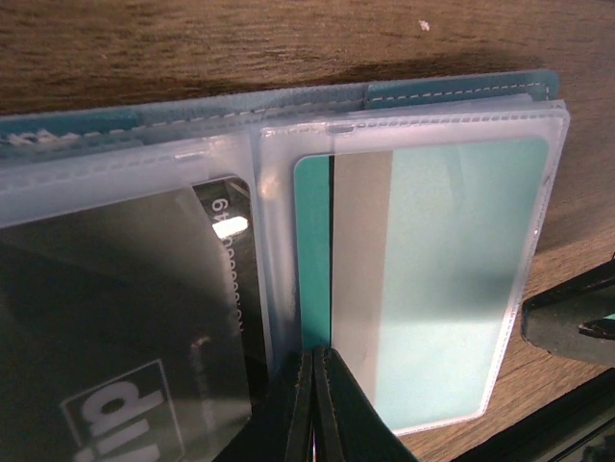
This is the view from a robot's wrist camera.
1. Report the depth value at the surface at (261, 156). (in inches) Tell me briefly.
The camera is 2.6 inches from the surface at (261, 156).
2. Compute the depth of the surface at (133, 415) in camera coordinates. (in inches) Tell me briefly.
The surface at (133, 415) sits about 2.5 inches away.
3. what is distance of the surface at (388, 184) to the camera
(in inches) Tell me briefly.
That's 3.0 inches.
